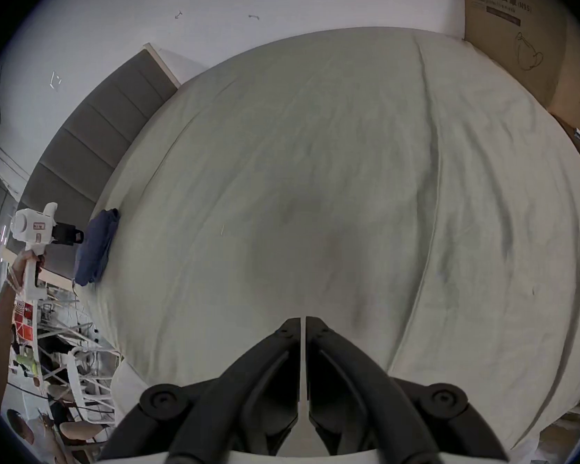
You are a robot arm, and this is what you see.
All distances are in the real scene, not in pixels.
**Question:** How far is the point at <215, 78> located from the point at <329, 203>? A rough figure will do.
**Answer:** 73 cm

**Question:** What distance is the point at <260, 255> from the camera at? A rough figure will do.
**Answer:** 18 cm

**Question:** Tell me if the point at <290, 72> is farther away than the point at <275, 188>.
**Answer:** yes

**Question:** Depth estimate for the point at <329, 203>, please. A rough figure will do.
**Answer:** 18 cm

**Question:** what is distance of the point at <244, 147> to the camera
A rough figure will do.
**Answer:** 27 cm

**Question:** In this photo, does the point at <321, 182> lie less than 10 cm from the point the shot was taken from?
**Answer:** no

